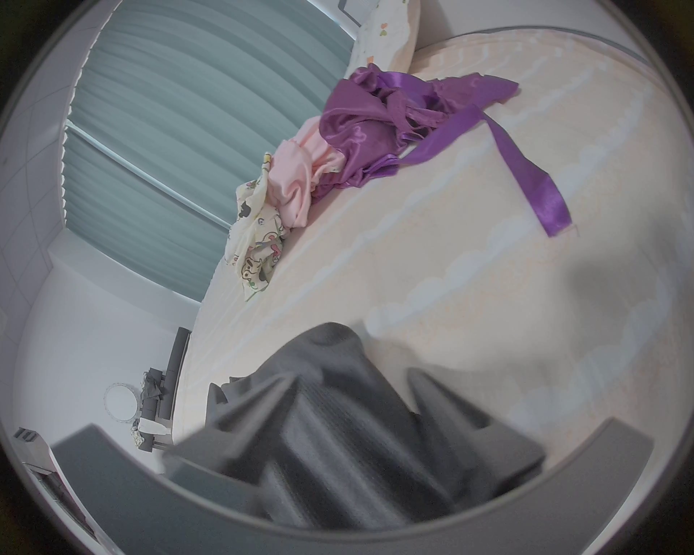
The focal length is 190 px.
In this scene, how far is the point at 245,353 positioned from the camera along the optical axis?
0.25 meters

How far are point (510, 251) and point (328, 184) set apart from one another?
0.25 metres

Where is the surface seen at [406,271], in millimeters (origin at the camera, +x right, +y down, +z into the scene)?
(40, -4, 121)

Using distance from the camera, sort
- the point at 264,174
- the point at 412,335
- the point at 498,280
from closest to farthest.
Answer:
the point at 498,280, the point at 412,335, the point at 264,174

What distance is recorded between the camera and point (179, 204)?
1.28m

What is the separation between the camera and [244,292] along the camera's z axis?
35.2 cm

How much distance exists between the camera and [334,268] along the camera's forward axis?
0.18 meters

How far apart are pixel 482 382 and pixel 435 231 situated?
9.3cm

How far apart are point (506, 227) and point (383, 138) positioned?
165mm

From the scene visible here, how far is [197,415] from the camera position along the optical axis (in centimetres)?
35.5

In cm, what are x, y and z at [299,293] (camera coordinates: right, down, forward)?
(-5.2, 1.8, 20.7)

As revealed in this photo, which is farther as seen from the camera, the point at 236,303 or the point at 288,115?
the point at 288,115

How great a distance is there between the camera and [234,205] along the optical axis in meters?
1.45

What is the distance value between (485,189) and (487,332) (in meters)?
0.09

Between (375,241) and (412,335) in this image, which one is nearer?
(412,335)

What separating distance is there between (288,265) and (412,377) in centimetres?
22.7

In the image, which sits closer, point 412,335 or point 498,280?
point 498,280

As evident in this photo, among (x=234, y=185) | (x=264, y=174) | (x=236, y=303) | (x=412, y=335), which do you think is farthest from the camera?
(x=234, y=185)

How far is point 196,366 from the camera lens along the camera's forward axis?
0.57 m

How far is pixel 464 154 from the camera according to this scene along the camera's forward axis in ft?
0.40

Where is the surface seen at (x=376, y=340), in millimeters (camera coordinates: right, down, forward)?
(19, 39, 115)

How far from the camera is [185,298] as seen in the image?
2.16 m

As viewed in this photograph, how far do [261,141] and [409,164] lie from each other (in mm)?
1470
